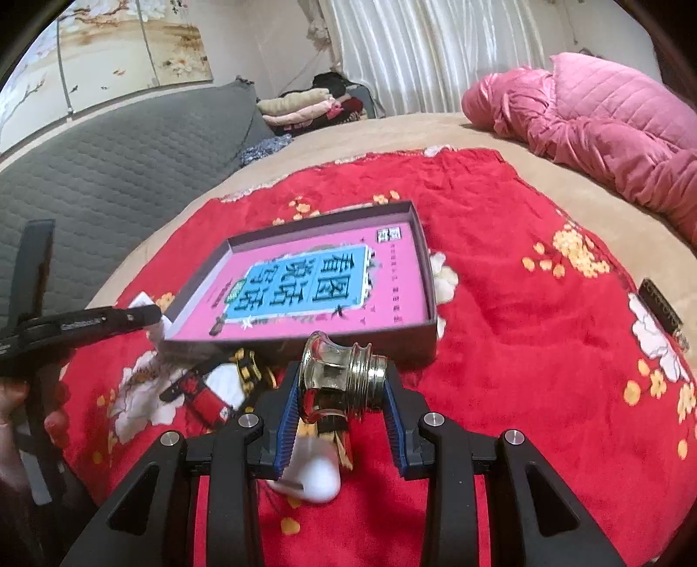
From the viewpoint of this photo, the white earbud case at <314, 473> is 0.130 m away.
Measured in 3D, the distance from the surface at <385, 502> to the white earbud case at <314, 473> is 0.047 m.
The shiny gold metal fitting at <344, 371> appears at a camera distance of 0.105 m.
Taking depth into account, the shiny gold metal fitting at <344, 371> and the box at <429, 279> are 0.142 m apart.
